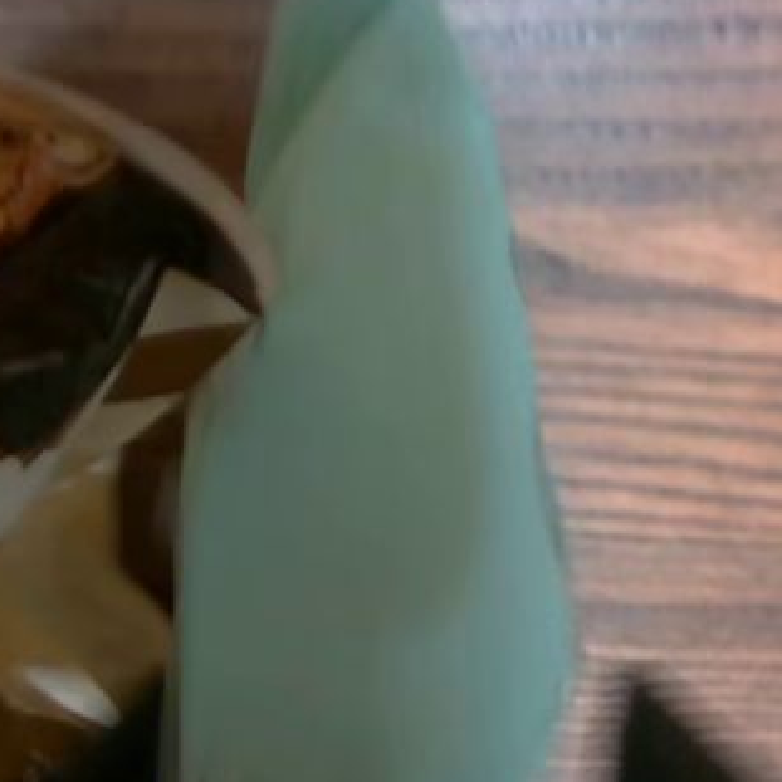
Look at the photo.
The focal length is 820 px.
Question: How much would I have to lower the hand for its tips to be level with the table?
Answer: 53 mm

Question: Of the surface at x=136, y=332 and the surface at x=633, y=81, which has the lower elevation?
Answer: the surface at x=633, y=81

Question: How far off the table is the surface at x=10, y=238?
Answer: 32 mm

